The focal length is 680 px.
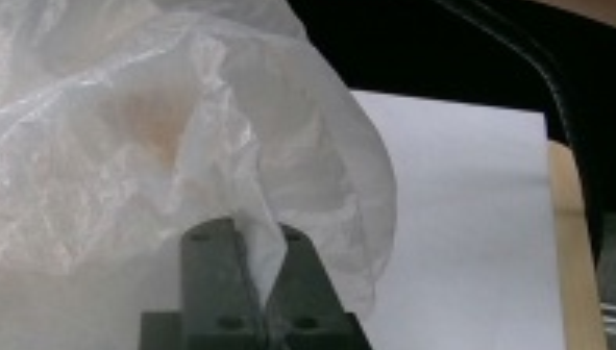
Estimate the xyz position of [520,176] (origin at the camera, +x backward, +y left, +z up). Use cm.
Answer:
(-50.5, -14.2, -0.3)

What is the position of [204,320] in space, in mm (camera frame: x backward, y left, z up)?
(-82, 13, -18)

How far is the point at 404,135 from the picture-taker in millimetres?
543

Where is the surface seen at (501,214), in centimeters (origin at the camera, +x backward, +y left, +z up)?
(-46.0, -11.9, -2.6)

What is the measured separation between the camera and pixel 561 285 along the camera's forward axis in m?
0.408

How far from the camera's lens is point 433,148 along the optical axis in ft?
1.738

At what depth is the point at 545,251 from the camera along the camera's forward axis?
42.8 centimetres

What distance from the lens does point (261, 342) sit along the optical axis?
3.19 inches

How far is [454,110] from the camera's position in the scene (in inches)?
23.29

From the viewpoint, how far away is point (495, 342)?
0.355 meters

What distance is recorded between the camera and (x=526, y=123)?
580mm

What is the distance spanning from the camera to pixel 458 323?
1.193 feet
